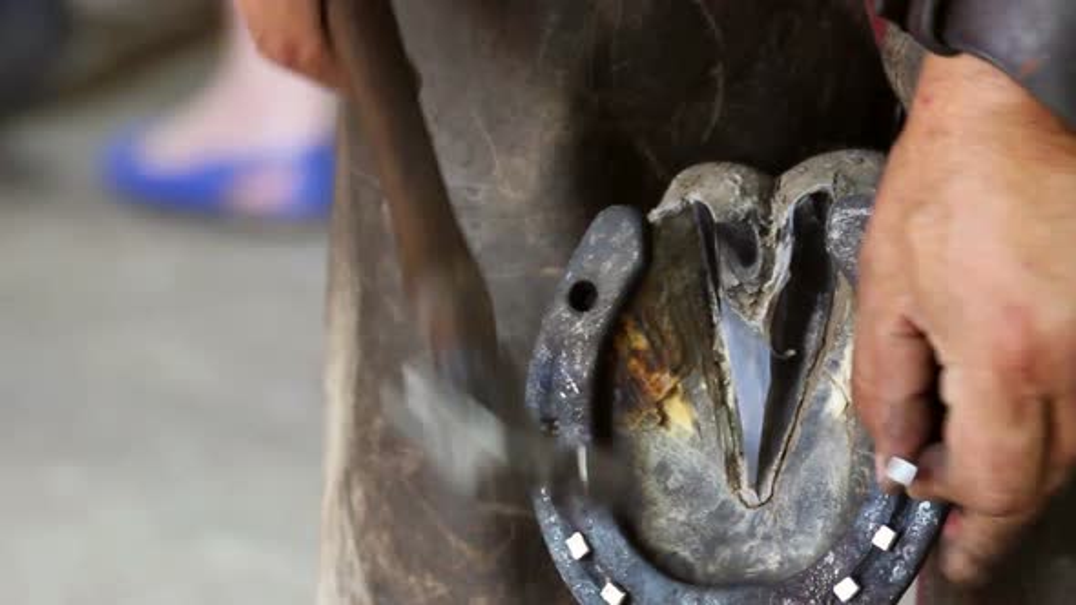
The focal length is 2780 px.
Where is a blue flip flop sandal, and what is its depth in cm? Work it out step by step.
Position in the image: (223, 183)
Opposite edges: (104, 175), (331, 188)
Size in pixels = √((331 − 104)² + (188 − 175)²) = 227 px
Physical size ≈ 21.0 cm
Depth = focal length × physical size / size in pixels = 2780 × 21.0 / 227 = 257.2 cm
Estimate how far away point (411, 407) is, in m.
1.194
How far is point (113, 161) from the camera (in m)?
2.638
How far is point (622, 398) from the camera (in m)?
1.111
